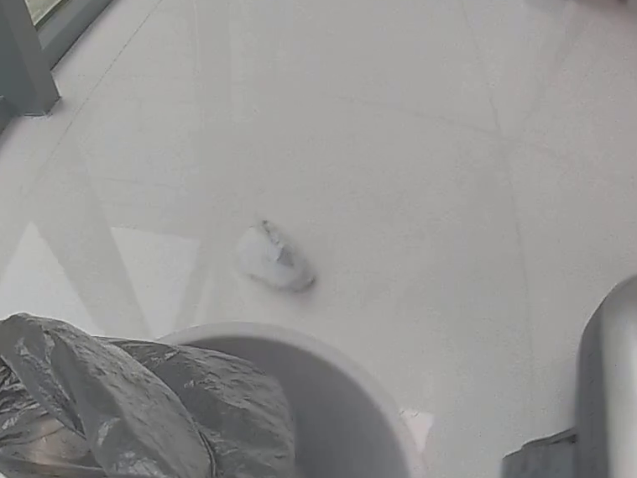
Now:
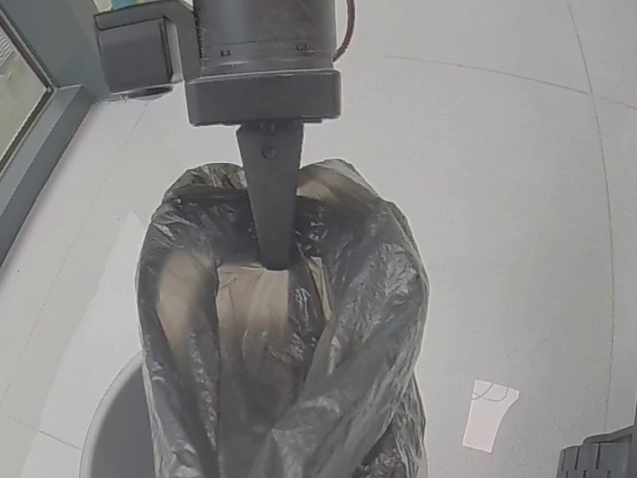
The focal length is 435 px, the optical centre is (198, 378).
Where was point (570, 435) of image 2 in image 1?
[505, 444]
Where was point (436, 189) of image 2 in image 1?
[359, 219]
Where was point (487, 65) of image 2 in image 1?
[400, 105]
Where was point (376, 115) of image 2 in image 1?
[300, 147]
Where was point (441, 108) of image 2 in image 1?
[359, 144]
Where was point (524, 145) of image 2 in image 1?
[437, 180]
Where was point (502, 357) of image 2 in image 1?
[430, 375]
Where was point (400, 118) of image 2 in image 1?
[322, 151]
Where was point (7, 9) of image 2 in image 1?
out of view
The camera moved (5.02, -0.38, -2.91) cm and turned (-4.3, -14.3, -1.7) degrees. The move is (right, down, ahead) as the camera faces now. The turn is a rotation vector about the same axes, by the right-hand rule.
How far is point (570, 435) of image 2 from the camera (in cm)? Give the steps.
Match in image 1: (505, 444)
Lens distortion: too large to triangulate
Depth ≈ 38.8 cm
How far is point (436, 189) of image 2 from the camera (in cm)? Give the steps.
Match in image 1: (359, 219)
Lens distortion: too large to triangulate
Depth ≈ 51.9 cm
